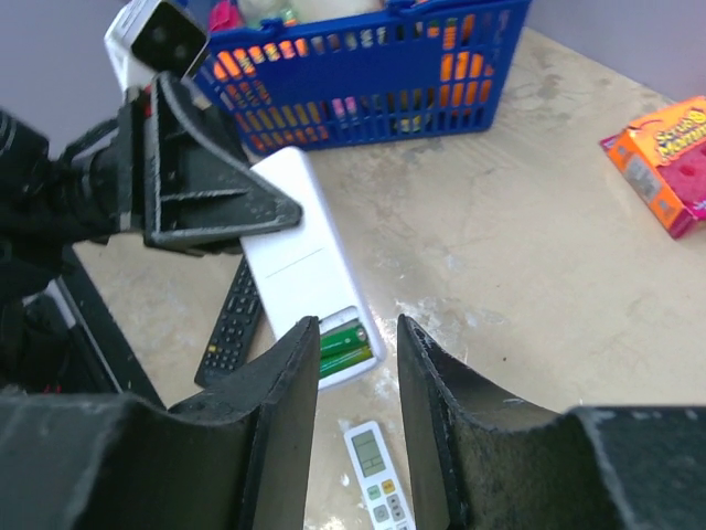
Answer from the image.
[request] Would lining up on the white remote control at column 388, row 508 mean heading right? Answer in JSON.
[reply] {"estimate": true}
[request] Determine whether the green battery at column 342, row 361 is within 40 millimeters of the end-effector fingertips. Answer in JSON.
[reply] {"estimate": false}
